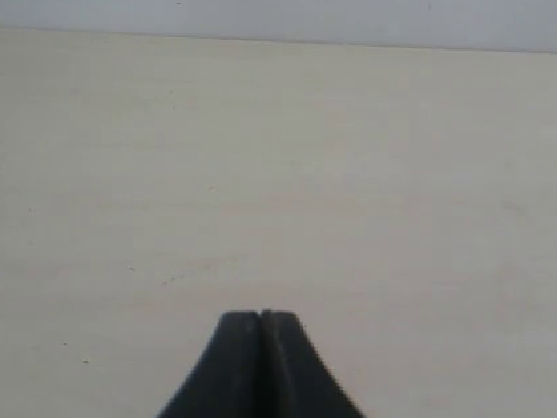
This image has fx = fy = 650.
- I'm trying to figure out if the spot at <21, 207> or the spot at <226, 304> is closer to the camera. Which?
- Should be the spot at <226, 304>.
- Distance of the spot at <53, 121> from the lens?
- Its depth is about 51.0 centimeters.
- Do you think the spot at <177, 345> or the spot at <504, 9> is closer to the camera?
- The spot at <177, 345>, it seems.
- I want to know how far the spot at <504, 9> is from the spot at <177, 345>.
- That's roughly 53.7 centimeters.
- How far does the camera sit from the spot at <41, 368>?
- It's roughly 32.2 centimeters from the lens.
- Report the depth value at the spot at <275, 334>.
- 10.5 centimeters.
- The spot at <226, 304> and the spot at <41, 368>: distance?
- 10.0 centimeters
